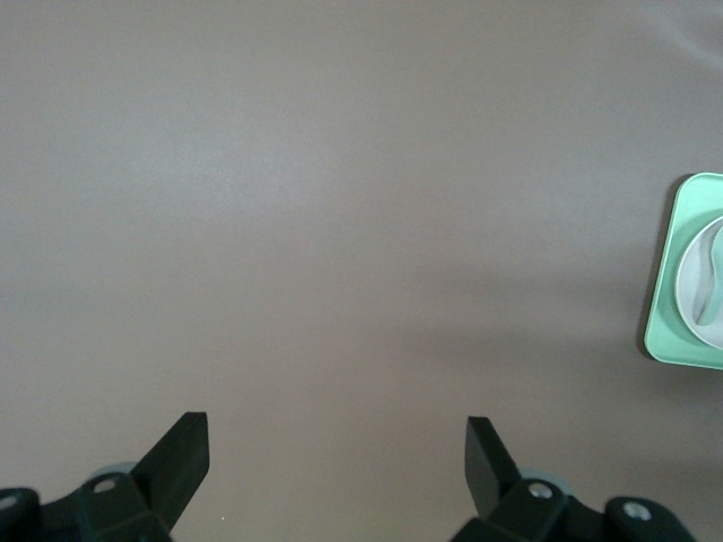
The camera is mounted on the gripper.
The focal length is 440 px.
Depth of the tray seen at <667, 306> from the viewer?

Close to 24.0 inches.

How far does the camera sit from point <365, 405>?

I'd estimate 25.0 inches.

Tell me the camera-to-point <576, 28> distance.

Maybe 22.5 inches.

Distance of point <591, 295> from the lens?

Point <591, 295> sits about 24.2 inches away.

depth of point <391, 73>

About 22.7 inches from the camera.

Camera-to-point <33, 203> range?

About 23.5 inches from the camera.

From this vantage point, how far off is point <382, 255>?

About 23.9 inches.

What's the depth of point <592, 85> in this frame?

Its depth is about 22.8 inches.

